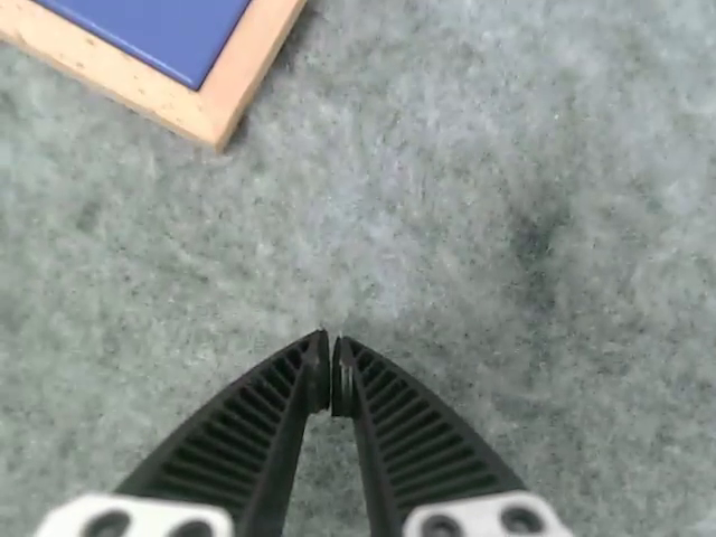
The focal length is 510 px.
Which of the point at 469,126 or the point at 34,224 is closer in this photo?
the point at 34,224

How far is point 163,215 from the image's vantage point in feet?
0.42

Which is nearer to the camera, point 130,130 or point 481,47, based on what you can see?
point 130,130

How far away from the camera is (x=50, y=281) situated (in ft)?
0.40

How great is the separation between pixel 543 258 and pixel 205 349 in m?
0.10

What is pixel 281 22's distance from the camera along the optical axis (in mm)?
128

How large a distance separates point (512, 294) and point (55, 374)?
121mm

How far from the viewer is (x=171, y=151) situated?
129 millimetres

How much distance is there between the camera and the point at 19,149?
122 millimetres

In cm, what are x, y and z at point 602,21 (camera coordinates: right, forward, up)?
(7.7, 15.6, 7.4)

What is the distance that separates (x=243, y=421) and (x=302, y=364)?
0.066ft

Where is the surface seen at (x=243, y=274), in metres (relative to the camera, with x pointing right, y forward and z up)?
(-0.028, 0.132, -0.003)

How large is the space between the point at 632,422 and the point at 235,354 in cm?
11.8

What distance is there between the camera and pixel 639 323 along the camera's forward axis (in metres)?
0.15

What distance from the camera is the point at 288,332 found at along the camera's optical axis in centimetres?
13.4

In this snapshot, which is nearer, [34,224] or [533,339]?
[34,224]

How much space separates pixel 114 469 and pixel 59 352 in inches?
1.22

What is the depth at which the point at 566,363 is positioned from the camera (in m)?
0.15

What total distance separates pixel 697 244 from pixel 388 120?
104 mm

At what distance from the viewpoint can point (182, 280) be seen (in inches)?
5.06

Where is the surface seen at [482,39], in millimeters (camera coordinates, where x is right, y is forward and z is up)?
(38, 148, 65)
